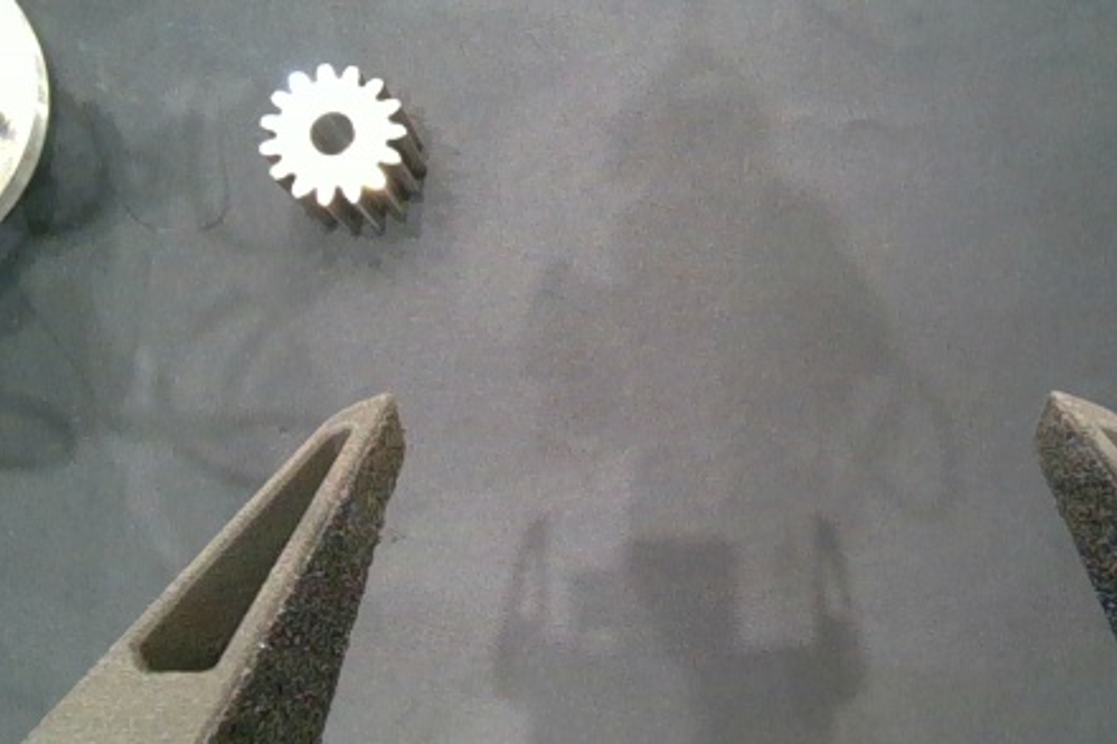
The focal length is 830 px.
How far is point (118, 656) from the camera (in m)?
0.079
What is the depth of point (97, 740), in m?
0.071
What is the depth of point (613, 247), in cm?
31.0
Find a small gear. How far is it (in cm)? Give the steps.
Location: (341, 151)
Endpoints: (298, 199), (389, 97)
Span in pixels = sqrt((389 - 298)^2 + (199 - 97)^2) = 137 px
Physical span: about 4.7 cm
Depth = focal length * physical span / span in pixels = 830 * 4.7 / 137 = 28.5 cm
